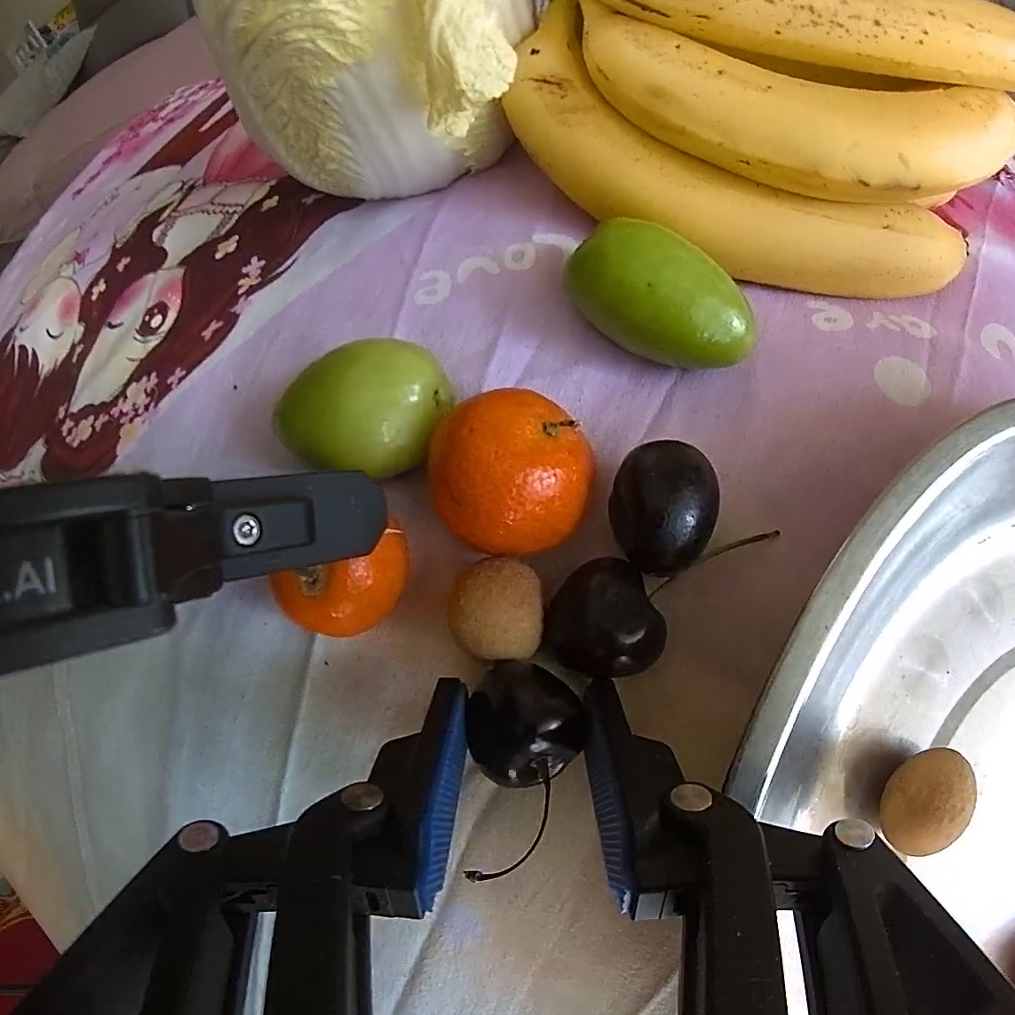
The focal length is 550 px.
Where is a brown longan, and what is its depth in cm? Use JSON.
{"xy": [496, 608], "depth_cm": 12.4}
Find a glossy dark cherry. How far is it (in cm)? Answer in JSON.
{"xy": [525, 724], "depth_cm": 11.4}
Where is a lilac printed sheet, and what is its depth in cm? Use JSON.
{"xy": [367, 279], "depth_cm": 17.4}
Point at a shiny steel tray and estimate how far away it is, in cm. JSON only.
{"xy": [819, 635], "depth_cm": 9.2}
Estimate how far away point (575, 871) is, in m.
0.118
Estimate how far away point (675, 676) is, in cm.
12.6
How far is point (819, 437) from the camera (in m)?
0.131
